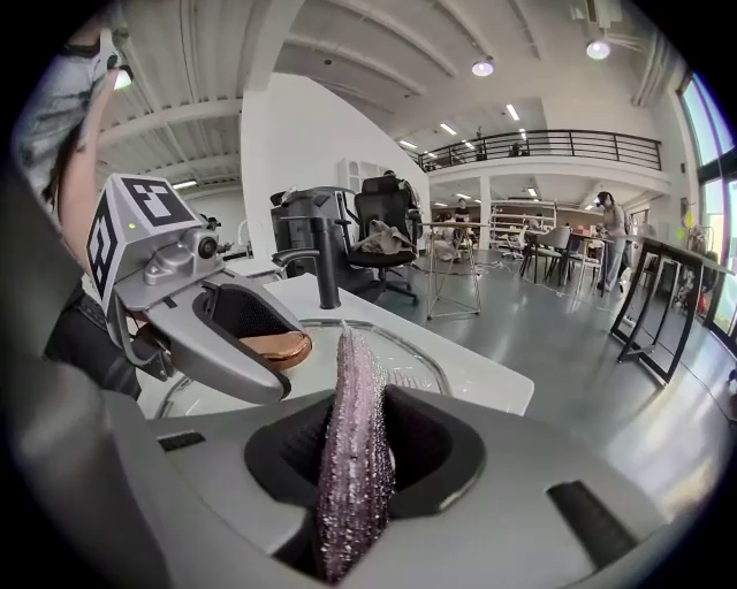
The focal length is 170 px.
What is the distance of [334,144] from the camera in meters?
2.294

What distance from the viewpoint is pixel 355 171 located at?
251.6 centimetres

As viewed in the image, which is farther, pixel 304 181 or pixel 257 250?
pixel 304 181

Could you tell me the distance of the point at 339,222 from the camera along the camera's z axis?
4.248 feet

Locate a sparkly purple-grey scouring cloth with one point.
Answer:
(352, 460)

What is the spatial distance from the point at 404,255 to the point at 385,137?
346.1 cm

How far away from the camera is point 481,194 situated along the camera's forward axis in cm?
412.3

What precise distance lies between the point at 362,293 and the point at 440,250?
2188 mm

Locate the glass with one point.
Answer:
(397,351)

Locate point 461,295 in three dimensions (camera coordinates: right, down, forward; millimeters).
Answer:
(880, -30, 1581)

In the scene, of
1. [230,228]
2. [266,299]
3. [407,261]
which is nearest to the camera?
[266,299]

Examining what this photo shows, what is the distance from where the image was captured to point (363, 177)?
8.660 feet

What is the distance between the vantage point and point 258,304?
0.135 meters

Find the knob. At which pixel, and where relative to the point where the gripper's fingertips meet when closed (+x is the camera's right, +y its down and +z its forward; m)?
(273, 346), offset (-0.065, -0.017, 0.009)

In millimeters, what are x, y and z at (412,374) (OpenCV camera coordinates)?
(45, 82, 174)

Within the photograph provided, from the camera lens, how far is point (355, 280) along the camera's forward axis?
5.695ft

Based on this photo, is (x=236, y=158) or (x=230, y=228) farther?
(x=230, y=228)

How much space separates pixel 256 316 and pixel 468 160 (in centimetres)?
687.3

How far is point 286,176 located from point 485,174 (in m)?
5.174

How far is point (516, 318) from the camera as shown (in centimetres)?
111.4
